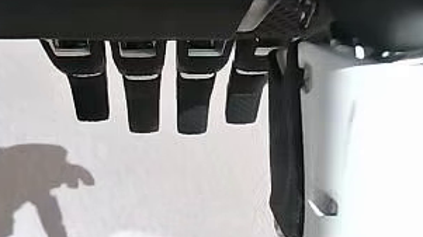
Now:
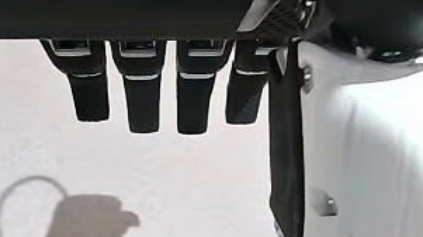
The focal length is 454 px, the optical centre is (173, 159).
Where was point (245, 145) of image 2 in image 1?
[236, 150]
